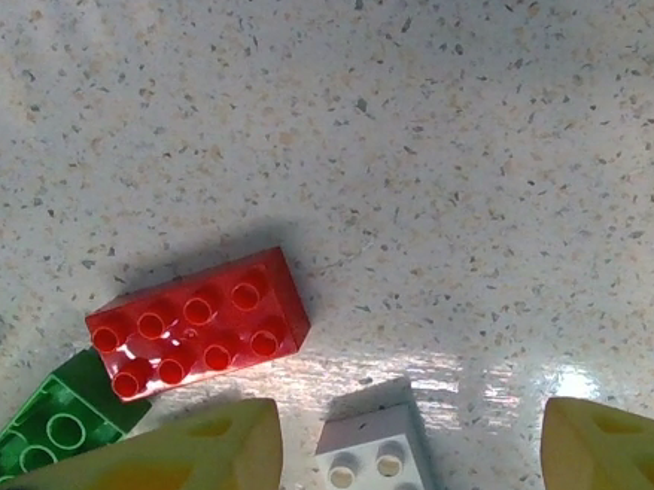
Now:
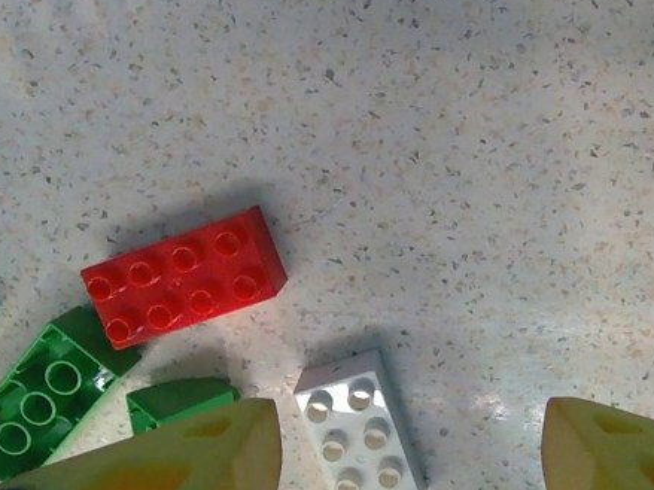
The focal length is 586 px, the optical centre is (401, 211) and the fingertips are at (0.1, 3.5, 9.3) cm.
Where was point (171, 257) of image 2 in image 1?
[184, 308]
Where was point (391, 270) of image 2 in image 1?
[424, 320]
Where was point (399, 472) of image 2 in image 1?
out of view
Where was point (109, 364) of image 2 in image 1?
[115, 419]
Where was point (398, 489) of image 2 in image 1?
out of view
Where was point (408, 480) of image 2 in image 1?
out of view
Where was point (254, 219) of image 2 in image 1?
[274, 263]
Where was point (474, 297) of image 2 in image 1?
[515, 351]
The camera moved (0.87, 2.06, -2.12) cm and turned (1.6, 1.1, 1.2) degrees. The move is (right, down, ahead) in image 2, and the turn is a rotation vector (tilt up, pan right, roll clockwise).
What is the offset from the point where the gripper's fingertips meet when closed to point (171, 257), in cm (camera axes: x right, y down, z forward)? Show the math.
Same point in image 1: (184, 308)
Lens distortion: small
Without the rotation = (184, 308) rotated by (-1.6, -1.1, -1.2) degrees = (172, 330)
Disparity in y = 330 - 257 = 73 px
Pixels from centre = 330 - 211 = 119 px
Depth = (focal length * move down - pixels from centre * move ahead) / disparity = (586 * 2.06 - 119 * (-2.12)) / 73 = (1207.16 - (-252.28)) / 73 = 1459.44 / 73 = 20.0 cm
Right of the camera = (x - centre x) * depth / focal length = (171 - 401) * 20.0 / 586 = -7.8 cm
Down from the camera = (y - centre y) * depth / focal length = (257 - 211) * 20.0 / 586 = 1.6 cm
From the fingertips = (right, down, depth) - fingertips = (-7.8, 1.6, 20.0) - (0.1, 3.5, 9.3) = (-7.9, -1.9, 10.7) cm
Between the fingers? no
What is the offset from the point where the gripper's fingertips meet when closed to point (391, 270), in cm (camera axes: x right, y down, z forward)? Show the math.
Same point in image 1: (424, 320)
Lens distortion: small
Without the rotation = (424, 320) rotated by (-1.6, -1.1, -1.2) degrees = (415, 337)
Disparity in y = 337 - 270 = 67 px
Pixels from centre = 337 - 211 = 126 px
Depth = (focal length * move down - pixels from centre * move ahead) / disparity = (586 * 2.06 - 126 * (-2.12)) / 67 = (1207.16 - (-267.12)) / 67 = 1474.28 / 67 = 22.0 cm
Right of the camera = (x - centre x) * depth / focal length = (391 - 401) * 22.0 / 586 = -0.4 cm
Down from the camera = (y - centre y) * depth / focal length = (270 - 211) * 22.0 / 586 = 2.2 cm
From the fingertips = (right, down, depth) - fingertips = (-0.4, 2.2, 22.0) - (0.1, 3.5, 9.3) = (-0.5, -1.3, 12.7) cm
Between the fingers? no
